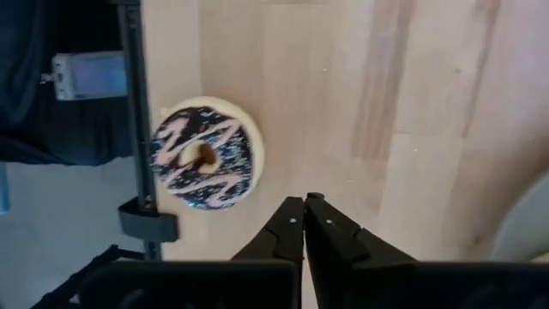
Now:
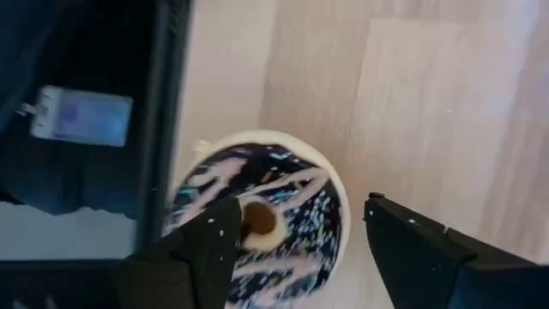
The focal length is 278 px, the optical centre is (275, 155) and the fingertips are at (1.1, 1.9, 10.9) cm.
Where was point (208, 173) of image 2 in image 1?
[167, 129]
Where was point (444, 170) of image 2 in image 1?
[324, 110]
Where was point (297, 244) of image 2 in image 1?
[226, 166]
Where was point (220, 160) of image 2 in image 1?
[172, 121]
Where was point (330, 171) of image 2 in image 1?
[243, 118]
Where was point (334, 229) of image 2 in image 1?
[247, 155]
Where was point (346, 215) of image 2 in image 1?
[257, 145]
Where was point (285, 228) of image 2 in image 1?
[219, 158]
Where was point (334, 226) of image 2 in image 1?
[247, 153]
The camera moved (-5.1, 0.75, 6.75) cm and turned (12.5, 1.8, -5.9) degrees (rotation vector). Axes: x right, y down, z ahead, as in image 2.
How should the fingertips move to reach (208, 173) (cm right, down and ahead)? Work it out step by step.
In image 1: (167, 129)
Lens distortion: small
Without the rotation = (167, 129) rotated by (-12.5, -1.8, 5.9) degrees = (157, 178)
Parallax in x = 157 - 208 = -51 px
Pixels from centre = 157 - 275 = -118 px
Depth = (focal length * move right - pixels from centre * move ahead) / parallax = (278 * (-5.1) - (-118) * 6.75) / (-51) = (-1417.8 - (-796.5)) / (-51) = -621.3 / (-51) = 12.2 cm
Right of the camera = (x - centre x) * depth / focal length = (208 - 275) * 12.2 / 278 = -2.9 cm
Down from the camera = (y - centre y) * depth / focal length = (173 - 155) * 12.2 / 278 = 0.8 cm
Offset = (right, down, depth) - fingertips = (-2.9, 0.8, 12.2) - (1.1, 1.9, 10.9) = (-4.0, -1.1, 1.3) cm
Between the fingers? no
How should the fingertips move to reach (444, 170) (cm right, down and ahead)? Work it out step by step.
In image 1: (324, 110)
Lens distortion: small
Without the rotation = (324, 110) rotated by (-12.5, -1.8, 5.9) degrees = (316, 176)
Parallax in x = 316 - 444 = -128 px
Pixels from centre = 316 - 275 = 41 px
Depth = (focal length * move right - pixels from centre * move ahead) / parallax = (278 * (-5.1) - 41 * 6.75) / (-128) = (-1417.8 - 276.75) / (-128) = -1694.55 / (-128) = 13.2 cm
Right of the camera = (x - centre x) * depth / focal length = (444 - 275) * 13.2 / 278 = 8.0 cm
Down from the camera = (y - centre y) * depth / focal length = (170 - 155) * 13.2 / 278 = 0.7 cm
Offset = (right, down, depth) - fingertips = (8.0, 0.7, 13.2) - (1.1, 1.9, 10.9) = (6.9, -1.2, 2.3) cm
Between the fingers? no
